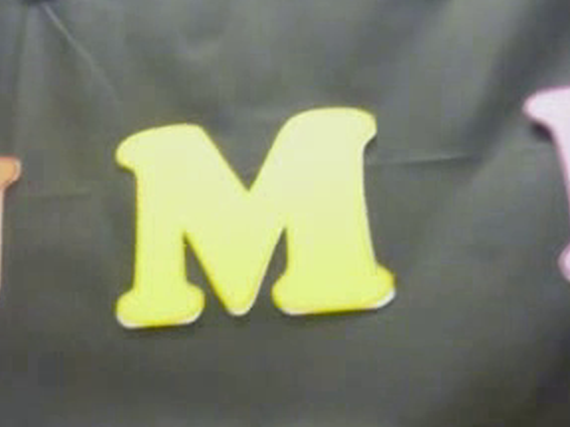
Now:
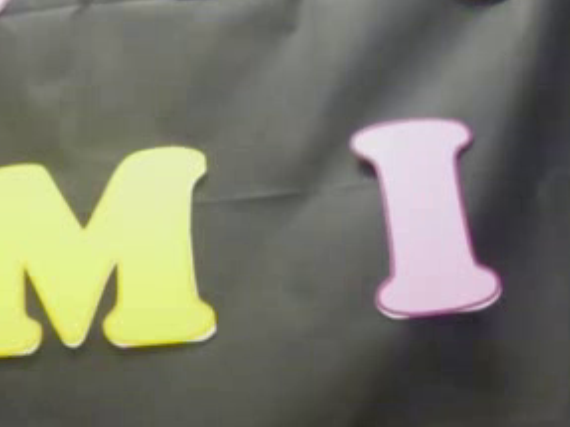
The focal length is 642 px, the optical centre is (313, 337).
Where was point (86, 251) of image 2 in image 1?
[251, 214]
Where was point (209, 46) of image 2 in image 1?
[366, 10]
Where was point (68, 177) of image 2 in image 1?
[228, 139]
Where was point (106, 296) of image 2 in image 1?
[275, 261]
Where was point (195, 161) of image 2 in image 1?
[364, 123]
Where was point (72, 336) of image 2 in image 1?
[238, 303]
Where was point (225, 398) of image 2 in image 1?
[404, 367]
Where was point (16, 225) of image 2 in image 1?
[173, 188]
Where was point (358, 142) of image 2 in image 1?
[531, 106]
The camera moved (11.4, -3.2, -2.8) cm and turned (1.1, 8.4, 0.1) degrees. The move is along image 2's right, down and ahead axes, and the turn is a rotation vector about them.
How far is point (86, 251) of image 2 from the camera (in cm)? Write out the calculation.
In image 1: (251, 214)
Lens distortion: too large to triangulate
Depth by eye ≈ 83.8 cm
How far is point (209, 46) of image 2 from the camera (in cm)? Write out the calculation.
In image 1: (366, 10)
Lens distortion: too large to triangulate
Depth by eye ≈ 86.2 cm
